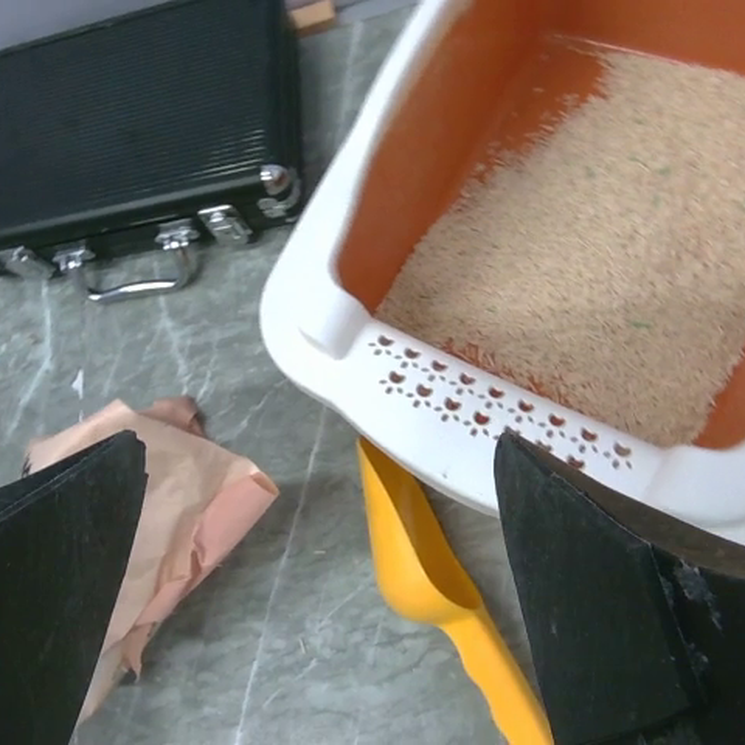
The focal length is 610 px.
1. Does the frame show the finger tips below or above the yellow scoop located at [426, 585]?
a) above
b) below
a)
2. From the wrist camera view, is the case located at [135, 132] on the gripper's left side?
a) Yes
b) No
a)
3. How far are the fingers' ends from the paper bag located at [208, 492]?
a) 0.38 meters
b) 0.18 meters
b)
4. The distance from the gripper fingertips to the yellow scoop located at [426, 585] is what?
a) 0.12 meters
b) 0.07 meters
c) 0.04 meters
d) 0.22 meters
d)
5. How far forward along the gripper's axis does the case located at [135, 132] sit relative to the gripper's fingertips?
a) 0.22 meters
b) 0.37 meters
b)
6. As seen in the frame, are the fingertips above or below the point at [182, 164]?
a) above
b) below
b)
